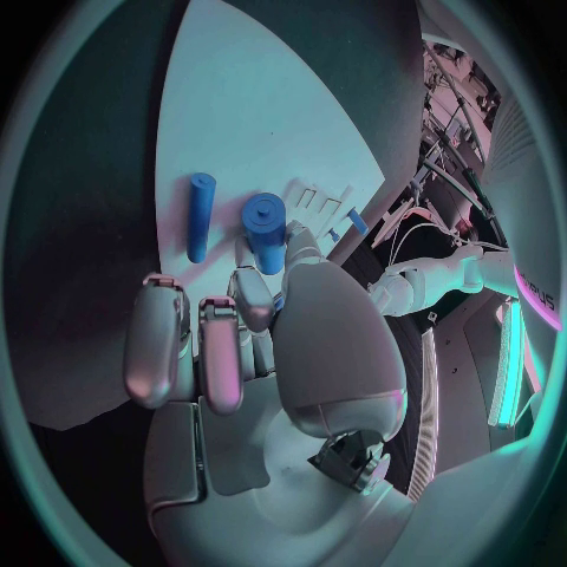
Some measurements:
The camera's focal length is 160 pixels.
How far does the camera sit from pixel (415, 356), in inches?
about 64 in
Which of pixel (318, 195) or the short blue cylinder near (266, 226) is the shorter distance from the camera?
the short blue cylinder near (266, 226)
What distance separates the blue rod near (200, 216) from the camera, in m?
about 0.08 m
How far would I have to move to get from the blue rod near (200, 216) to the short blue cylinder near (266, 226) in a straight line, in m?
about 0.05 m
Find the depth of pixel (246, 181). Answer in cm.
about 10 cm
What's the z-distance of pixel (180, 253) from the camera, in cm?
about 11 cm
